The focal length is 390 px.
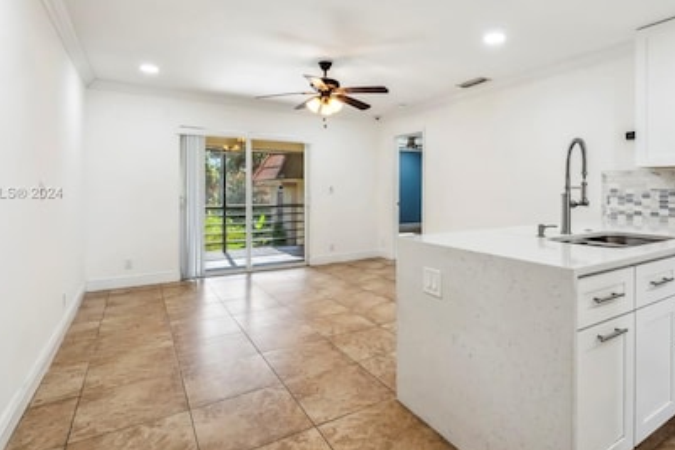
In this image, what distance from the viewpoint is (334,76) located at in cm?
446

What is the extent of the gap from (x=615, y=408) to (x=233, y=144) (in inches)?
230

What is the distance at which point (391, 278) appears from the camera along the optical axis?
17.5ft

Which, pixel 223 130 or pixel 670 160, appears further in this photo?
pixel 223 130

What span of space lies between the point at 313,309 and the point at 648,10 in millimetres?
3924

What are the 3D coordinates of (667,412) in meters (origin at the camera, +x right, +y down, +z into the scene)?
(1.60, 0.89, 1.74)

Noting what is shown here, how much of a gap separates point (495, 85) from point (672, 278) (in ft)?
11.3

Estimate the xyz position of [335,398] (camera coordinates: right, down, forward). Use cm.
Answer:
(2, 102, 243)

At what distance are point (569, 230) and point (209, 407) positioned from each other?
240 centimetres

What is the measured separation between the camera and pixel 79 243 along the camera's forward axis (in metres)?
4.72

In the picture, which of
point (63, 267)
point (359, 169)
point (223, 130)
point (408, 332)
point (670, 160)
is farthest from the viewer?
point (359, 169)

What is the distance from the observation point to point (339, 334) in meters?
3.44

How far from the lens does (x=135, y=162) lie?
533 cm

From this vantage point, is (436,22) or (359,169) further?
(359,169)

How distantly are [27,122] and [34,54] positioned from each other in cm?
49

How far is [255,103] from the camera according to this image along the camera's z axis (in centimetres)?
587

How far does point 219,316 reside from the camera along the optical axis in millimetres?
4130

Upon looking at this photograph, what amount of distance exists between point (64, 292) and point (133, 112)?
254 centimetres

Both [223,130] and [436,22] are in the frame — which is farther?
[223,130]

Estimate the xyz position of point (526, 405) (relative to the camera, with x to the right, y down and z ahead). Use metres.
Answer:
(0.76, 0.70, 1.50)

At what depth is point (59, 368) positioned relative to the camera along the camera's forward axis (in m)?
3.09

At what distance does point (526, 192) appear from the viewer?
4211 millimetres

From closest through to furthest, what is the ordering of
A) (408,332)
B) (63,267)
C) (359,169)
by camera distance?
(408,332)
(63,267)
(359,169)
